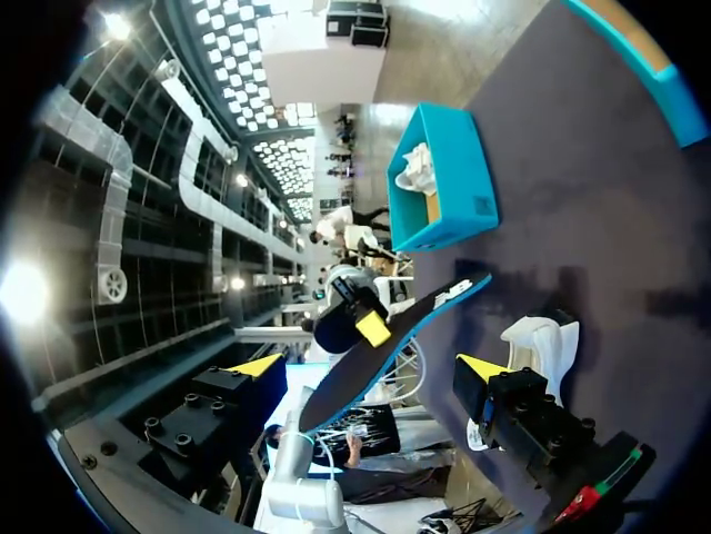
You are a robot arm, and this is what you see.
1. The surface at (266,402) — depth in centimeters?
8.1
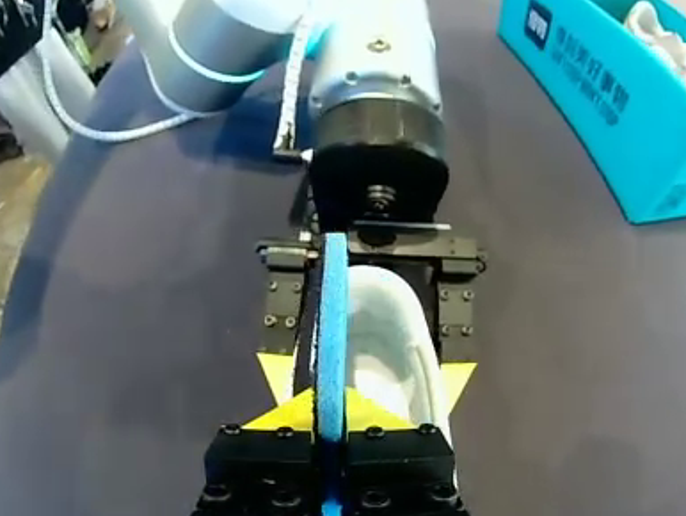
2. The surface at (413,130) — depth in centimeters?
15.5
